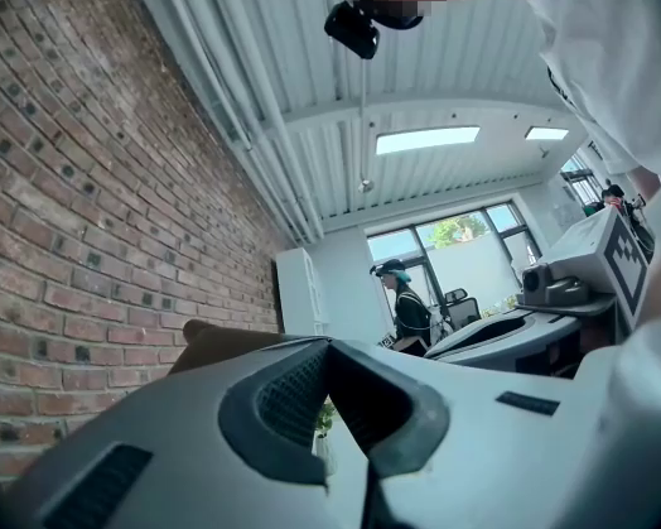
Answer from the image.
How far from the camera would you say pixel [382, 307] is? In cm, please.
The depth is 275.9 centimeters.
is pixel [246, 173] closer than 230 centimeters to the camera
Yes
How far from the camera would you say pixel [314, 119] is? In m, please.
Pixel [314, 119] sits about 1.346 meters away.
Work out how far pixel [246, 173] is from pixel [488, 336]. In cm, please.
They're about 187.6 centimeters apart.
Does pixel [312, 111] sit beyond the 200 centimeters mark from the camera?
No
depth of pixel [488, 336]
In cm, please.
Pixel [488, 336] sits about 12.8 centimeters away.
